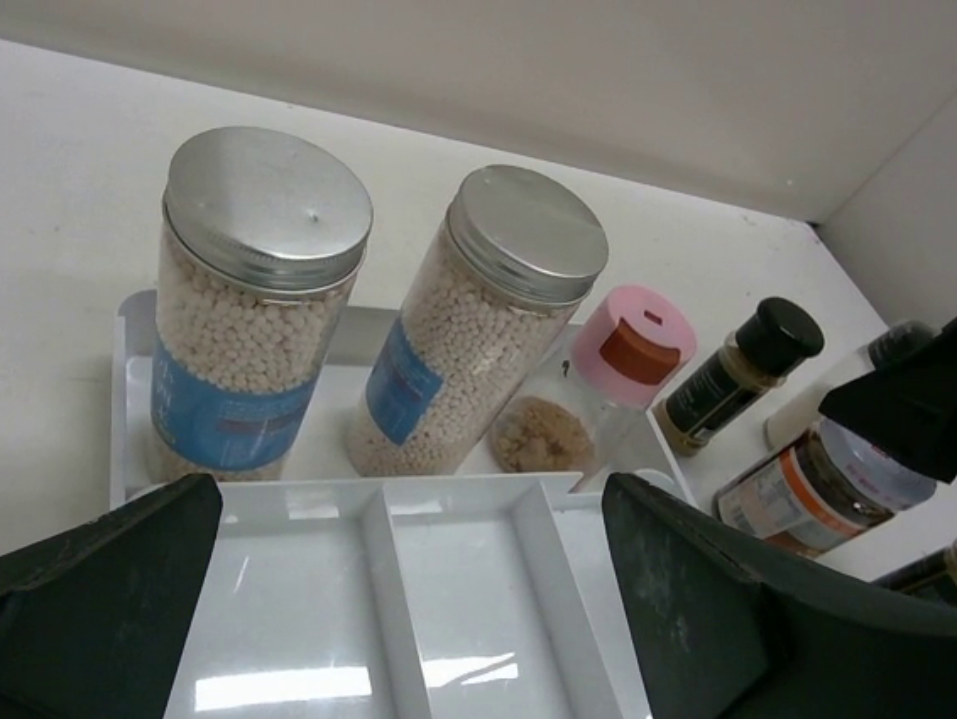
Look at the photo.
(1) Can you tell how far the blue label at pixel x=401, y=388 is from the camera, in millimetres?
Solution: 269 millimetres
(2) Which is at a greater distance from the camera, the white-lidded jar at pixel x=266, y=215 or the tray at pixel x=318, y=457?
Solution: the tray
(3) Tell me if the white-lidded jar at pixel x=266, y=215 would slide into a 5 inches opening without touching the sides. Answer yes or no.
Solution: yes
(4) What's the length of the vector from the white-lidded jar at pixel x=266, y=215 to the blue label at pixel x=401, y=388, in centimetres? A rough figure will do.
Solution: 11 centimetres
